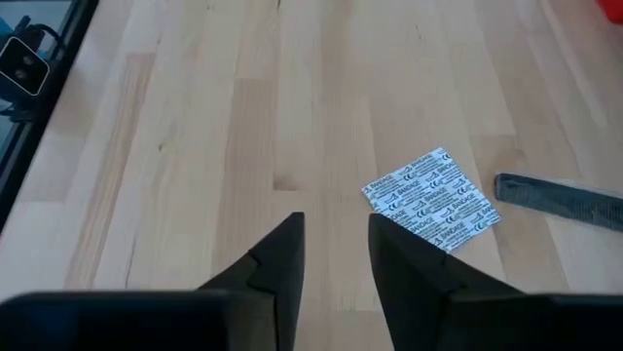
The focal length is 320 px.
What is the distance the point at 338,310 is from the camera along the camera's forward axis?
24.0cm

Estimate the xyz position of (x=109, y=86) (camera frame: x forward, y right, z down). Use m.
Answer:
(0.338, -0.216, -0.094)

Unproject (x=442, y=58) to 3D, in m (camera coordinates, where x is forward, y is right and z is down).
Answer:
(0.348, 0.147, -0.127)

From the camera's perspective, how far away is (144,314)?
1.34 inches

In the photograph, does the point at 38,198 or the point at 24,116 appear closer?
the point at 38,198

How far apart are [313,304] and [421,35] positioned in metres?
0.313

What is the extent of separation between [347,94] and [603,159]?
247 millimetres

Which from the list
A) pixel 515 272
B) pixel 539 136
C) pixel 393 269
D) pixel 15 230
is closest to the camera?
pixel 393 269

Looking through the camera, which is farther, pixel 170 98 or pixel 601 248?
pixel 170 98

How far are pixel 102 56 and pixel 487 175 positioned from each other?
42.6 cm

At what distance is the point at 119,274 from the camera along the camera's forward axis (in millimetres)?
253

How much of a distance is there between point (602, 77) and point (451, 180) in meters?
0.218

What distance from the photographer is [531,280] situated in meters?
0.247

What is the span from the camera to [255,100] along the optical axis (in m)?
0.326

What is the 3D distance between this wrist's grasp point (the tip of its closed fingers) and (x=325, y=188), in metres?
0.174

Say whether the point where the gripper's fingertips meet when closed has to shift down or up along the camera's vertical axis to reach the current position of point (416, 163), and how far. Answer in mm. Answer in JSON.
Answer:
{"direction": "up", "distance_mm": 28}

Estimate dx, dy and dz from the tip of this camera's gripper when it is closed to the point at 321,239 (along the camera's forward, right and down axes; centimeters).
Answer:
(15.4, -0.1, 3.6)

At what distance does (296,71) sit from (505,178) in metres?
0.231

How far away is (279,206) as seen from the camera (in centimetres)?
27.6

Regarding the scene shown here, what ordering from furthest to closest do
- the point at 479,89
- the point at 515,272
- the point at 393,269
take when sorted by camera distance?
the point at 479,89 > the point at 515,272 > the point at 393,269

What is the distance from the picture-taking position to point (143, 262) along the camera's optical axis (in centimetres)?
25.7

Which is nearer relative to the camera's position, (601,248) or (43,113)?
(601,248)

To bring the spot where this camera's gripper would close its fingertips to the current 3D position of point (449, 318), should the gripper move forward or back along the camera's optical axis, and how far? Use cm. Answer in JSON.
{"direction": "back", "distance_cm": 5.1}

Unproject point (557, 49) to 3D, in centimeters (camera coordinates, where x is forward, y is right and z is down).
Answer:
(35.2, 27.8, -13.9)

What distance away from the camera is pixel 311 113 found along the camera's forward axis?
31.8 centimetres

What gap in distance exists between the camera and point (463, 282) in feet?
0.207

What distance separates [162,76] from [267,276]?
0.341 metres
